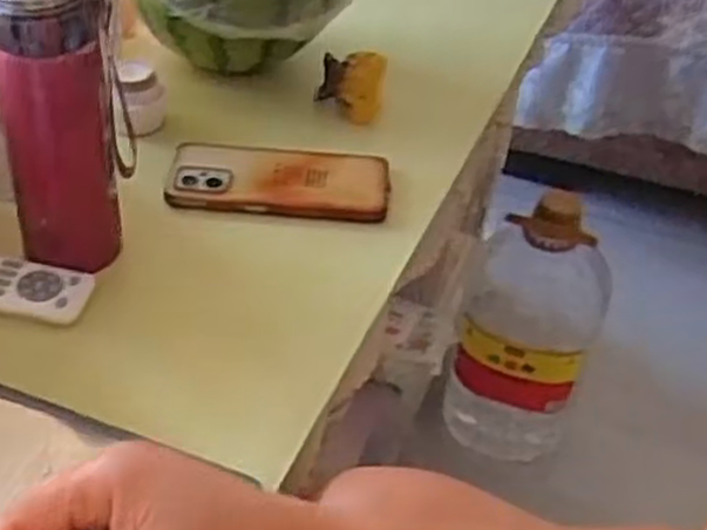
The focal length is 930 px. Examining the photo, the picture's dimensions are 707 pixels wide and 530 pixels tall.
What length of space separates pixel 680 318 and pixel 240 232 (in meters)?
1.070

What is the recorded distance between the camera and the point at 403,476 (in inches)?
19.75

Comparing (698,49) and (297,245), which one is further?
(698,49)

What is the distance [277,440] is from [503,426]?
630mm

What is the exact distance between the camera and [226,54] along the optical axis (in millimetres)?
770

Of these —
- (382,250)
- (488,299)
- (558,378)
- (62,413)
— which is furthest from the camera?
(488,299)

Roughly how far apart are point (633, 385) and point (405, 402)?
66.0 cm

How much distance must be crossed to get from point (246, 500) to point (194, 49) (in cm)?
50.7

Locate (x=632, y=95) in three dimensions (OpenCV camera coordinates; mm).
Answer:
(387, -239, 1370)

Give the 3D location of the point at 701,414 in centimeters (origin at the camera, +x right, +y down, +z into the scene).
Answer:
(54.4, 23.7, 155.1)

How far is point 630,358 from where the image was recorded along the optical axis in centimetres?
154.3

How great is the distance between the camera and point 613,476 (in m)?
1.558

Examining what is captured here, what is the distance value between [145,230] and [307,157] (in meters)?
0.147

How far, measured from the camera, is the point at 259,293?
60.2cm

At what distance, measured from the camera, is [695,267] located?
4.978 feet

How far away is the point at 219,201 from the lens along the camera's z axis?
2.196 feet

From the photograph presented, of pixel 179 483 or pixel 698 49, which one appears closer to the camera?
pixel 179 483

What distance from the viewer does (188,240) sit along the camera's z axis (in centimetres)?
62.1

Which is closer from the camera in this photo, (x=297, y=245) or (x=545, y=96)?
(x=297, y=245)

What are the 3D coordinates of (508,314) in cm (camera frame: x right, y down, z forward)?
(18.3, 6.0, 115.3)

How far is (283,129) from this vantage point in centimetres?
84.8

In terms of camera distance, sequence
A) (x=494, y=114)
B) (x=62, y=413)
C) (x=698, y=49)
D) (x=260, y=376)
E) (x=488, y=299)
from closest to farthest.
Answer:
(x=62, y=413)
(x=260, y=376)
(x=494, y=114)
(x=488, y=299)
(x=698, y=49)

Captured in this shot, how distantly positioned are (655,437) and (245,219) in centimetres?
110.1
